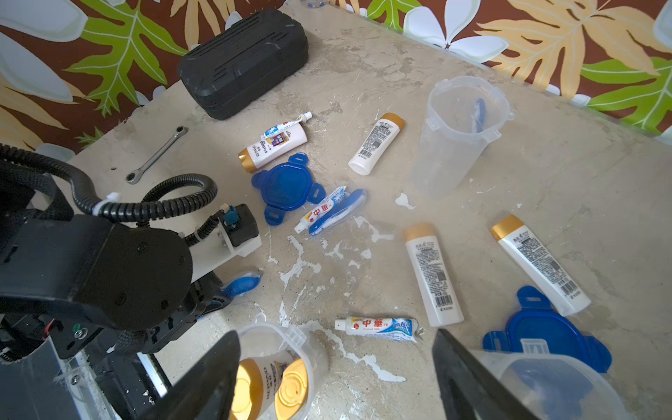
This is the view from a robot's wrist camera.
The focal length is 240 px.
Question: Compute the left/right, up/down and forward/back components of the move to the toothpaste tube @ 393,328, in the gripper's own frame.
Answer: 69 mm right, 159 mm down, 132 mm forward

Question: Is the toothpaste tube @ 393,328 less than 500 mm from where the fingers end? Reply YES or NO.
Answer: YES

